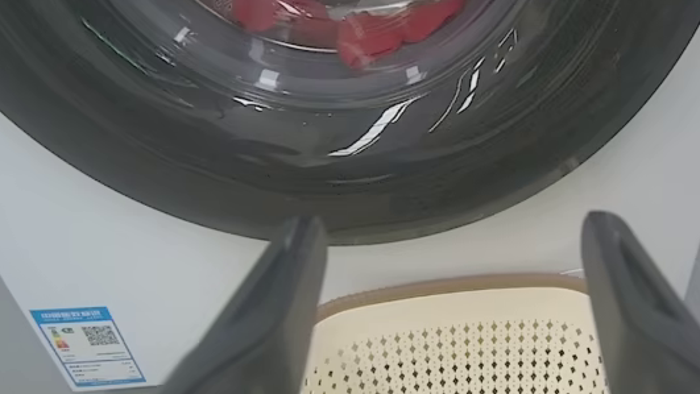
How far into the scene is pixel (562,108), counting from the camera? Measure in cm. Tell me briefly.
The camera is separated from pixel (562,108) by 38.9 centimeters.

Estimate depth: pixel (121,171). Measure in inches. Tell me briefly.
The distance between the lens and pixel (121,171) is 17.7 inches.

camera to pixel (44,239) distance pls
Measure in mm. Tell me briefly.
The distance between the lens and pixel (44,239) is 541 millimeters.

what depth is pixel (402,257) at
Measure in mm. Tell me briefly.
The depth of pixel (402,257) is 541 millimeters.

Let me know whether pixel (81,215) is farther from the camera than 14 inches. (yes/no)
Yes.

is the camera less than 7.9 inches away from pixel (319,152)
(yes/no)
No.

